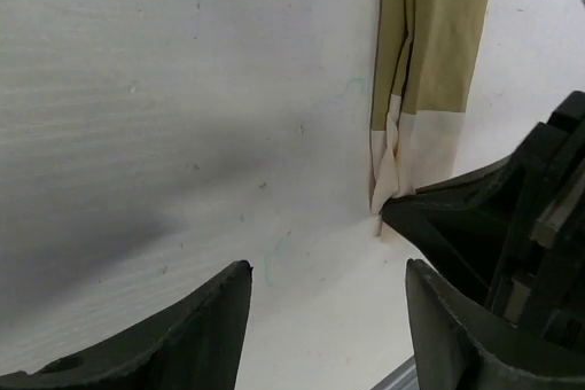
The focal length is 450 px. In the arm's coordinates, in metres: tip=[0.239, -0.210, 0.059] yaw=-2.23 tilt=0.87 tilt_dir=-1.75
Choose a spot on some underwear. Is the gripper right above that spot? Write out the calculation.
Underwear: pixel (438, 27)
Going straight down, the gripper lands at: (237, 207)
Gap right in the picture ≈ 0.116 m
Gap up in the picture ≈ 0.059 m
Picture right, in the arm's axes = (cos(yaw), sin(yaw)) = (cos(-2.23), sin(-2.23)) = (-0.612, -0.790)
Picture up, in the arm's axes = (-sin(yaw), cos(yaw)) = (0.790, -0.612)
Move = gap right * picture right + gap up * picture up = 0.116 * (-0.612, -0.790) + 0.059 * (0.790, -0.612) = (-0.024, -0.128) m
Target = tip + move = (0.239, -0.210) + (-0.024, -0.128) = (0.215, -0.338) m
Length of the move = sqrt((-0.024)^2 + (-0.128)^2) = 0.130 m
Lined up (within 0.02 m)? 0.130 >= 0.02, so no
